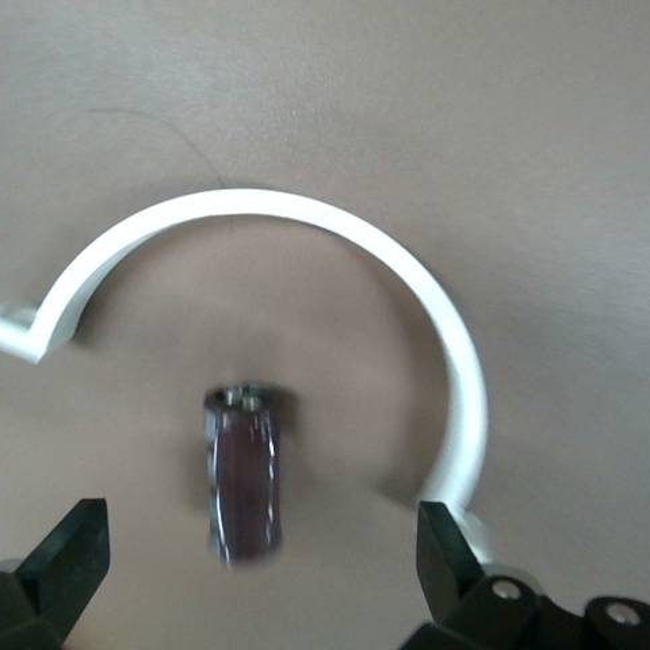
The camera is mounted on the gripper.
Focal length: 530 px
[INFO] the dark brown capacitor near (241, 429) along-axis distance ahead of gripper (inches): 0.8
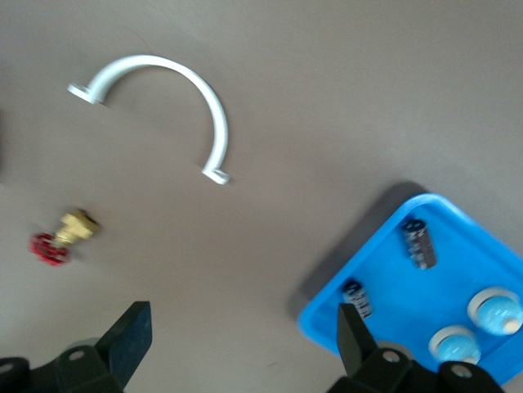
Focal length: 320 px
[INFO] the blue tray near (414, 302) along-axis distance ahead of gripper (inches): 11.3
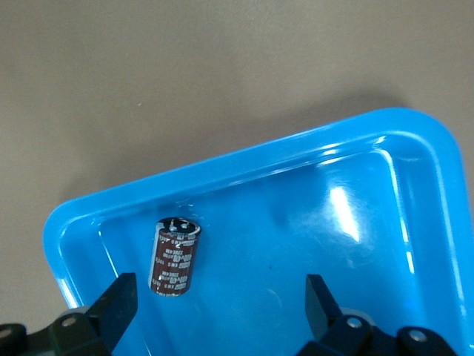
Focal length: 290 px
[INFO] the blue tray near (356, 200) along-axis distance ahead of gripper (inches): 1.0
